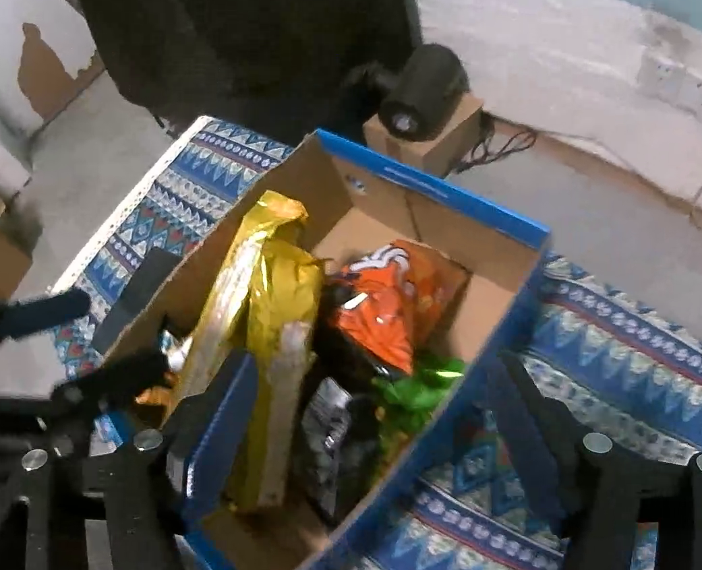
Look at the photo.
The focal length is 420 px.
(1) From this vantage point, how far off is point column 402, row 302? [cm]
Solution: 26.6
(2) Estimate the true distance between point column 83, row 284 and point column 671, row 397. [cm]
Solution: 69.4
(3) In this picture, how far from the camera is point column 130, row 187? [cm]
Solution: 124.2
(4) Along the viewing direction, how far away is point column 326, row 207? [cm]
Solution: 41.4
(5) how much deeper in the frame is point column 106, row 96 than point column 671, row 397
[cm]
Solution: 141.0
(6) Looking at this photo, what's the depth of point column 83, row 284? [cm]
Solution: 50.2
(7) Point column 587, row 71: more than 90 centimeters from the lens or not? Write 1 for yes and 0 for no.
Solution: 0
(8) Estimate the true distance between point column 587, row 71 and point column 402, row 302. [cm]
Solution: 69.8
